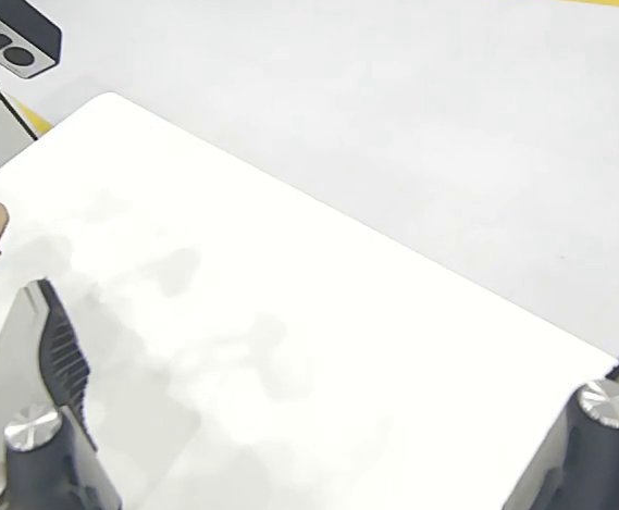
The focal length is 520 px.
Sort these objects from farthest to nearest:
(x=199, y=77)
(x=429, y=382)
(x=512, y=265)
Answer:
(x=199, y=77)
(x=512, y=265)
(x=429, y=382)

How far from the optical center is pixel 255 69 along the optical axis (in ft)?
6.295

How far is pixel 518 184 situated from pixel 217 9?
5.652 feet

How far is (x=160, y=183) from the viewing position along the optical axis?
1.897 feet

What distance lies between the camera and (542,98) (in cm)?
138.9

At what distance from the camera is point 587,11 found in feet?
5.218

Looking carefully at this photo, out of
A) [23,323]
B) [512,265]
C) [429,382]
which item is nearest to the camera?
[23,323]

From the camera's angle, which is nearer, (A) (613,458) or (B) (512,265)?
(A) (613,458)

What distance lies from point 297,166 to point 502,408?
1.243m

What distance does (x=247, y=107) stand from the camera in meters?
1.771

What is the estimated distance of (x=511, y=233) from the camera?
3.751 ft

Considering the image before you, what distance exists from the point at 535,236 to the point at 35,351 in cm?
116.4

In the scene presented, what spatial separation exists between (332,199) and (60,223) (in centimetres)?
86.2

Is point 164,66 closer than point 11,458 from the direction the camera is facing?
No

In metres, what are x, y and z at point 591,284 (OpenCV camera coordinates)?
(0.570, 0.056, 1.004)

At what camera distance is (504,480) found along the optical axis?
294mm

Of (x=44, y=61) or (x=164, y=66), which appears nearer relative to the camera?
(x=44, y=61)

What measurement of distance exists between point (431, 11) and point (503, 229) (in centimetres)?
110.0

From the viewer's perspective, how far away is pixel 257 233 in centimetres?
48.7

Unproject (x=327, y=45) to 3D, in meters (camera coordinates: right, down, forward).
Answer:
(0.066, -0.786, 1.891)

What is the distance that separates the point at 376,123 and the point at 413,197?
1.126 feet

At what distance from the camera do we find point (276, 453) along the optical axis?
0.353 meters

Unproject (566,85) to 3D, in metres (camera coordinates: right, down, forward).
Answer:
(0.730, -0.491, 1.400)
